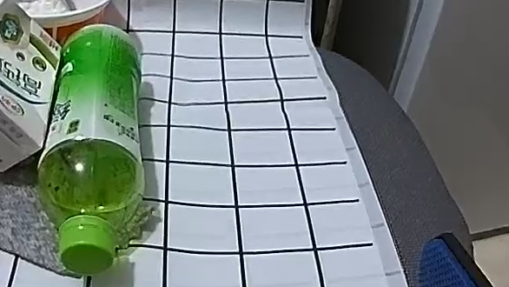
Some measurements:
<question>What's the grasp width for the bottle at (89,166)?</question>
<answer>5.8 centimeters</answer>
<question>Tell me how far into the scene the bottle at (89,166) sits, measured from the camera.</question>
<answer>30.7 centimeters</answer>
